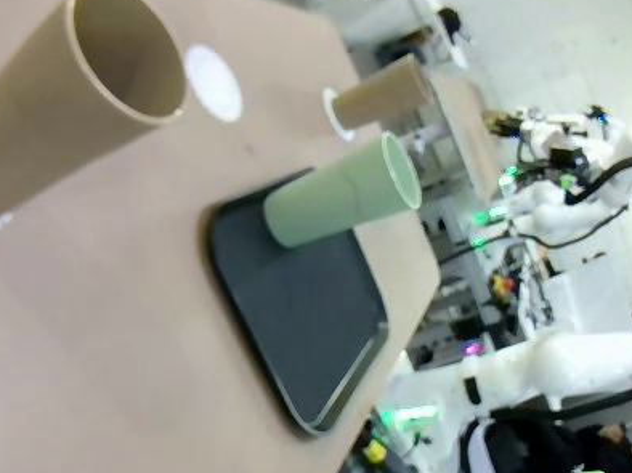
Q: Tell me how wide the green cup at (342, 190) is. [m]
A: 0.071 m.
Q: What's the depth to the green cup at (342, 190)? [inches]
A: 23.2 in.
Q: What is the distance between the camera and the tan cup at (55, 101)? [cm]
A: 23.0 cm.
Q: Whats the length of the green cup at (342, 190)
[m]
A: 0.173 m.
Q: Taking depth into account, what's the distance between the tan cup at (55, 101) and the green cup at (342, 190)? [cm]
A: 37.8 cm.
